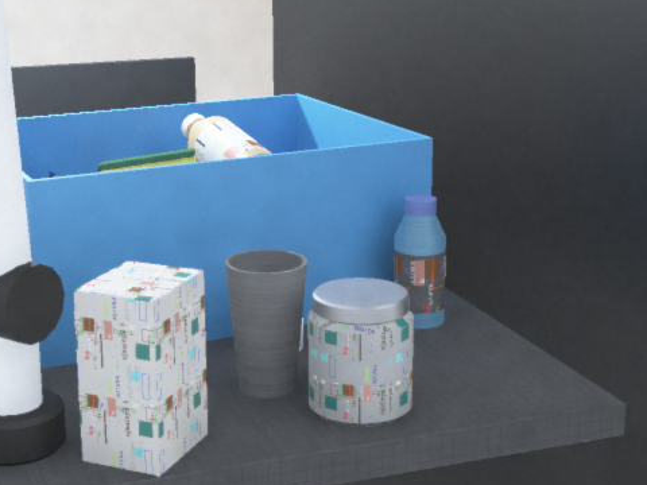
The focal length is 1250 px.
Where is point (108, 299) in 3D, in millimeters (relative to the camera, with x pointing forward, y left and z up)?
(875, 151, -40)

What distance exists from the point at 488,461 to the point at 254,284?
0.727m

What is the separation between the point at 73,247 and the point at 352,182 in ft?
0.908

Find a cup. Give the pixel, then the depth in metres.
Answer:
[267, 318], 1.010 metres

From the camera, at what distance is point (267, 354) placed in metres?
1.022

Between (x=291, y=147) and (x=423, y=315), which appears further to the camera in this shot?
(x=291, y=147)

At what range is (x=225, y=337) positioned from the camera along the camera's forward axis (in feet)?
3.850

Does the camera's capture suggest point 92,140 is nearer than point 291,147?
Yes

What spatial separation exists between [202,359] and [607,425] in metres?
0.339

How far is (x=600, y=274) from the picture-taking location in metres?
1.343

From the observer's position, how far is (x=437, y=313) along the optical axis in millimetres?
1201

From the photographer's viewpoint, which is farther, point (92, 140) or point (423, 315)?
point (92, 140)

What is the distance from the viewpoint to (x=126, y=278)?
0.911m

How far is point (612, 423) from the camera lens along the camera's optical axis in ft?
3.396

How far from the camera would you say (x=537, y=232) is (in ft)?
4.776

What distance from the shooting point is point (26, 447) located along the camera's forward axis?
90.9cm

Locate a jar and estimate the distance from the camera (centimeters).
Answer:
(360,352), 96.0 centimeters

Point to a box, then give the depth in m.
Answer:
(142, 365), 0.879 m

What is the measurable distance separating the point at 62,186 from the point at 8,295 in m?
0.209

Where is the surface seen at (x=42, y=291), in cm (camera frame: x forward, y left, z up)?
(90.1, 20.4, -3.6)
